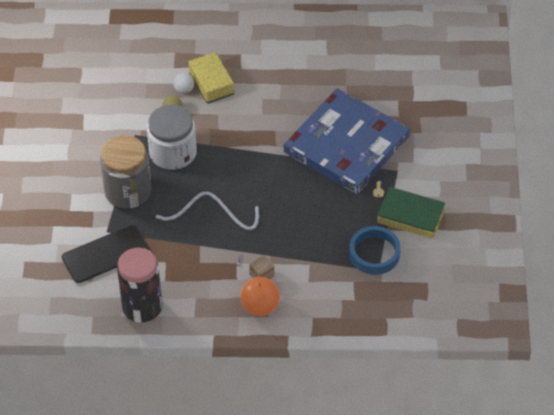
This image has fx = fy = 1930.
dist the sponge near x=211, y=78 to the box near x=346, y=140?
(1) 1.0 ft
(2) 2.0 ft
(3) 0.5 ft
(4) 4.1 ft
(1) 1.0 ft
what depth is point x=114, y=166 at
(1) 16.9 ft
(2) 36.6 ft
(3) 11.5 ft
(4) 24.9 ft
(3) 11.5 ft
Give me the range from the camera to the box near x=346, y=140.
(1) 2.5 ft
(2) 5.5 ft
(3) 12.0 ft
(3) 12.0 ft
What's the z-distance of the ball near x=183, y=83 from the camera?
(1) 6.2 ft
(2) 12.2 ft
(2) 12.2 ft
